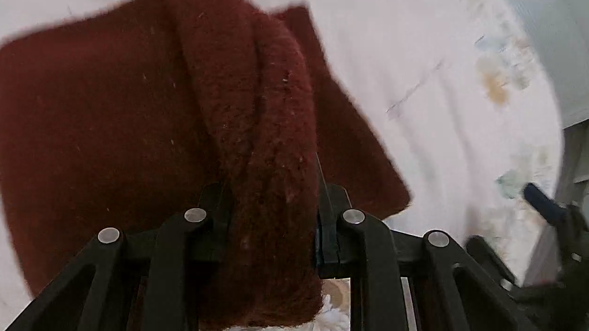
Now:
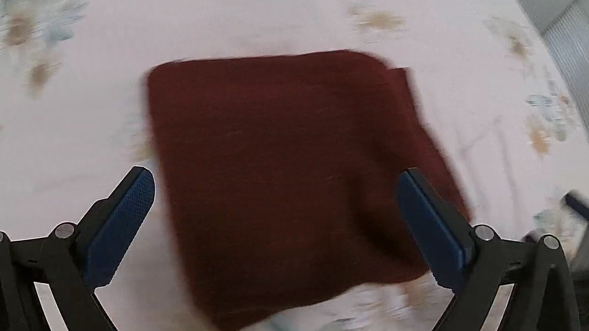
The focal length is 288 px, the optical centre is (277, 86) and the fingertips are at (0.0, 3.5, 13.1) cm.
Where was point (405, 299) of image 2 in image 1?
[330, 300]
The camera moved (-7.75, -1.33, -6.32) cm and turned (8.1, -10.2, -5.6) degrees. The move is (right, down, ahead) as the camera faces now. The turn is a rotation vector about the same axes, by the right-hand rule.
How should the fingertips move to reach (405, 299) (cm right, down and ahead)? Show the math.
Same point in image 1: (330, 300)
Lens distortion: too large to triangulate
Estimated depth ≈ 22.1 cm
Right of the camera ≈ 13.6 cm
Down from the camera ≈ 22.7 cm
Offset = (right, down, depth) - fingertips = (13.6, 22.7, 22.1) - (0.0, 3.5, 13.1) = (13.6, 19.2, 9.0) cm
Between the fingers? no
